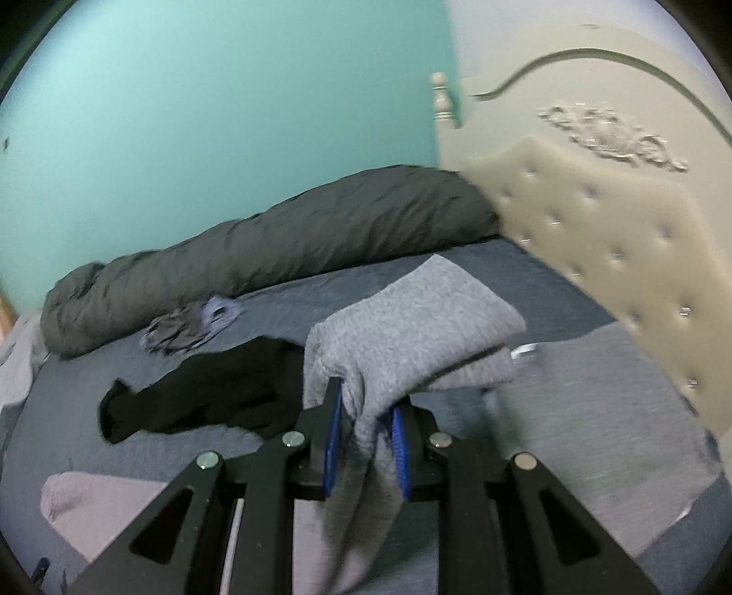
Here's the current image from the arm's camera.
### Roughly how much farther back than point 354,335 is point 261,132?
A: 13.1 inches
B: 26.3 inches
B

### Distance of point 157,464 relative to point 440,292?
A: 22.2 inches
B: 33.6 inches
A

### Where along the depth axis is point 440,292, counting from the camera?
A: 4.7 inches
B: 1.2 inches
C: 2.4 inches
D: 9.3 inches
A

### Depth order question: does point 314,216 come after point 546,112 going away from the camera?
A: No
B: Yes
B

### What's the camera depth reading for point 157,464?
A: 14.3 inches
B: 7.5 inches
A

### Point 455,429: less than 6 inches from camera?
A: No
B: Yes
A

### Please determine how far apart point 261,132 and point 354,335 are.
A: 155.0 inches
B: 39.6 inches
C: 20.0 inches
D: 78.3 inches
B

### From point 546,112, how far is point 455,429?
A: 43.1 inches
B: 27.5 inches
B

